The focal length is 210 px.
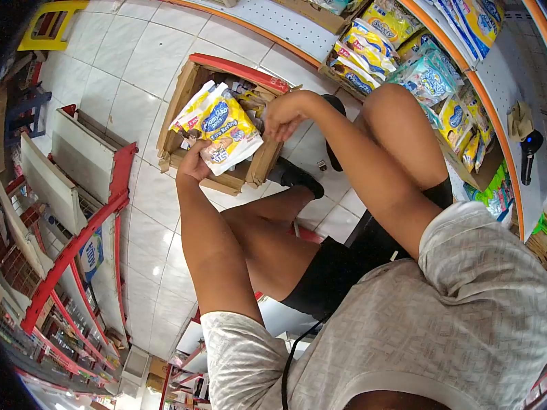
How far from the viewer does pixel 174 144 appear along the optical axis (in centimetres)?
52.5

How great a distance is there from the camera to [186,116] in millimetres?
435

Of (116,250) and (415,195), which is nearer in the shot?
(415,195)

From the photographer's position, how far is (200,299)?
263 millimetres

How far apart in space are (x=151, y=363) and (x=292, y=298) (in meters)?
3.649

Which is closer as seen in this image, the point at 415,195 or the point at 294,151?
the point at 415,195

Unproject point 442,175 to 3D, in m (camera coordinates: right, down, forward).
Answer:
(0.295, -0.053, 0.277)

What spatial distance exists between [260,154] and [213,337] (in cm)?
43.4

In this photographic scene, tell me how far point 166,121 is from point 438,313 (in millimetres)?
619

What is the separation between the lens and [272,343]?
247 millimetres

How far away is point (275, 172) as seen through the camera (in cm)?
81.9

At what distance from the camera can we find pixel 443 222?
0.587ft

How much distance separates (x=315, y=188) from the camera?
0.755m

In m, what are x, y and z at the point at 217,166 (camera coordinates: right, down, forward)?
(-0.137, -0.093, 0.494)

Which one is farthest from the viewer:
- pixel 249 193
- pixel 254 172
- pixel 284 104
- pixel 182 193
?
pixel 249 193

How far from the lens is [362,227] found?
483 millimetres

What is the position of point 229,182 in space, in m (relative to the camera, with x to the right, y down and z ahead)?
(-0.120, -0.060, 0.565)

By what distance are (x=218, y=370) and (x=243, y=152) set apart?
421mm

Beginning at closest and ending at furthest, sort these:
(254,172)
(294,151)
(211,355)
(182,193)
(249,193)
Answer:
(211,355) → (182,193) → (254,172) → (294,151) → (249,193)

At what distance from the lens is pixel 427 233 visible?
0.193 meters

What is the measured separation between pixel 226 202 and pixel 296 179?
1.095 ft

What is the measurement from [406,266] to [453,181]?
0.732 m
